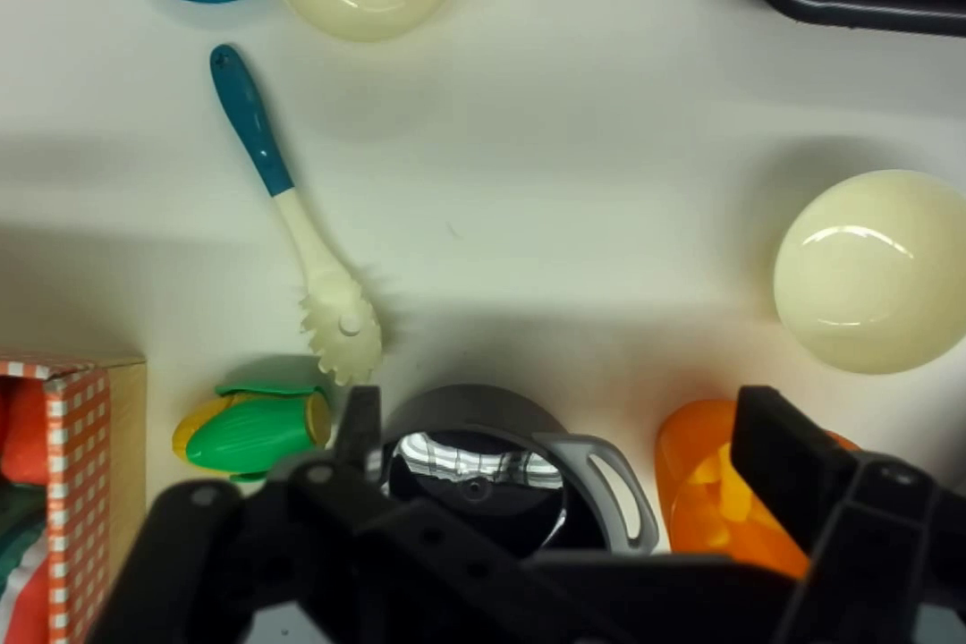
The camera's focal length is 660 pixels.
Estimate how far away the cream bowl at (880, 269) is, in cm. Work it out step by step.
Real size ≈ 7.8 cm
Edge pixels: (813, 201), (955, 343)
Size in pixels = √((955 - 813)² + (343 - 201)²) = 201 px
Distance from the camera = focal length · real size / size in pixels = 660 · 7.8 / 201 = 25.6 cm
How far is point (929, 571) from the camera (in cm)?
11.1
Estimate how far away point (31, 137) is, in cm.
32.1
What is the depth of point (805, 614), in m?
0.075
